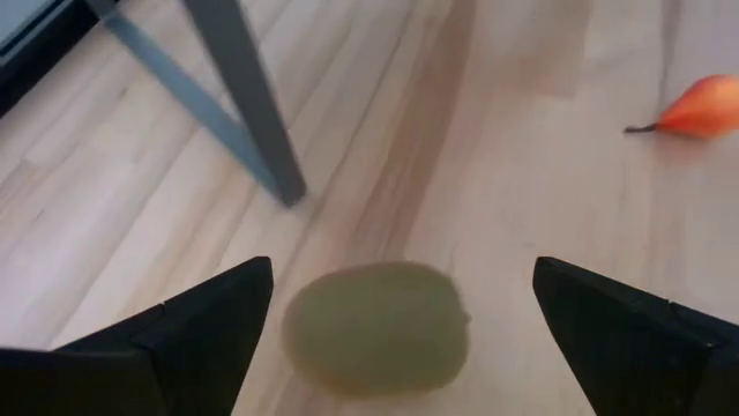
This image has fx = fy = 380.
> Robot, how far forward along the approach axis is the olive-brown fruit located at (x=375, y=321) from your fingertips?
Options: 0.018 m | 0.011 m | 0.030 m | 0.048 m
0.048 m
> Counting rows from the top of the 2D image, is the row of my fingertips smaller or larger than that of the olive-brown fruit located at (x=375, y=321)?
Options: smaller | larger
smaller
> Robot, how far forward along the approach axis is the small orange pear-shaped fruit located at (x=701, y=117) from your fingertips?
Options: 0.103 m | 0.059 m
0.103 m
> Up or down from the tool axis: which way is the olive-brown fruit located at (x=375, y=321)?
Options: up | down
down
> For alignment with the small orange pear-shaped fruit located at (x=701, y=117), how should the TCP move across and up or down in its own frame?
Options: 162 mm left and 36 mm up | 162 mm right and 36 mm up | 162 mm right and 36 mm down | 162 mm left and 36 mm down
162 mm right and 36 mm up
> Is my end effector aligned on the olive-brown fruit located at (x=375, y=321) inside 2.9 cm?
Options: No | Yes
No
